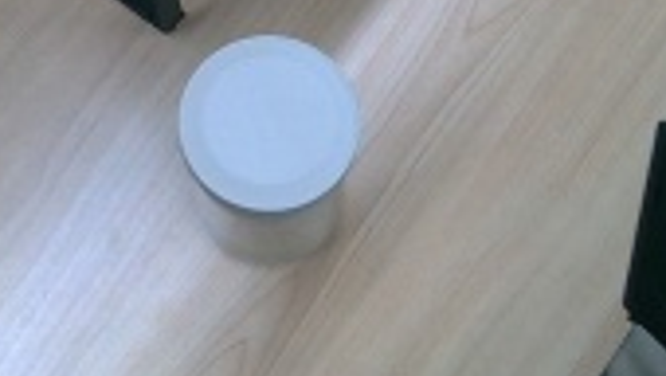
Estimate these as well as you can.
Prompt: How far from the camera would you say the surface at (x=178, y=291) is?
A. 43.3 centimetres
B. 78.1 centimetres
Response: A. 43.3 centimetres

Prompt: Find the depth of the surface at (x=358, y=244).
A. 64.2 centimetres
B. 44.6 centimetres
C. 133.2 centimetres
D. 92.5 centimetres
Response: B. 44.6 centimetres

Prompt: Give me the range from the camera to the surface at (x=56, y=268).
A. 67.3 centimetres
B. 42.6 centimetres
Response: B. 42.6 centimetres

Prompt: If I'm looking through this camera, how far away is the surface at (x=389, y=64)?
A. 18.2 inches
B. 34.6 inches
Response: A. 18.2 inches

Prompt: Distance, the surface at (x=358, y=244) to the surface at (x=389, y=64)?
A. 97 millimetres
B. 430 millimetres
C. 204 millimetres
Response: A. 97 millimetres

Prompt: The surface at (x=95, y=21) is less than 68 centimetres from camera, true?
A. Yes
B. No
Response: A. Yes

